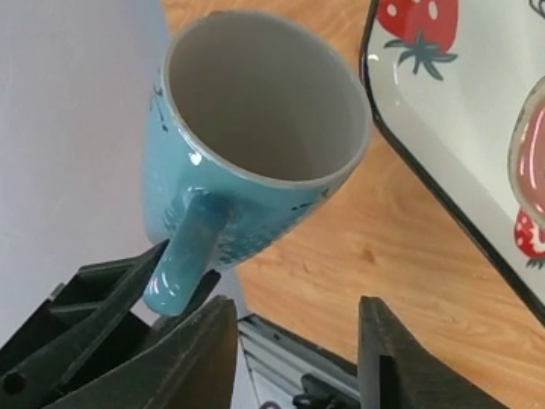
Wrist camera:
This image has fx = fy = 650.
* **depth of point (56,387):** 26.1 centimeters.
* **nearer the camera, point (465,244) or point (498,53):** Point (498,53).
* **point (474,46) minus point (109,276) depth:** 4.8 centimeters.
* **camera depth of point (84,285):** 29.6 centimeters.
* **point (99,303) depth value:** 27.8 centimeters.
